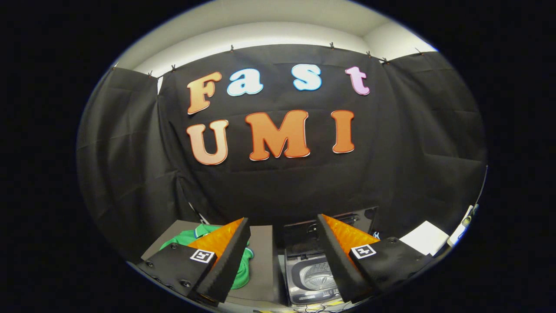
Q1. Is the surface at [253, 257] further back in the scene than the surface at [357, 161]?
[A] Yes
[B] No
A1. [B]

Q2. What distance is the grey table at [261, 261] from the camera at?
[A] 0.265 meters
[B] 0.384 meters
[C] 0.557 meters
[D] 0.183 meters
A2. [A]

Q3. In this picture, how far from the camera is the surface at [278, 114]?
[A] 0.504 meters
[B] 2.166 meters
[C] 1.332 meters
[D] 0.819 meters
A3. [D]

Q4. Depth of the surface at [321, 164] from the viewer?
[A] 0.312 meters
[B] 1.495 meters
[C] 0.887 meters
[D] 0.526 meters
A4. [C]

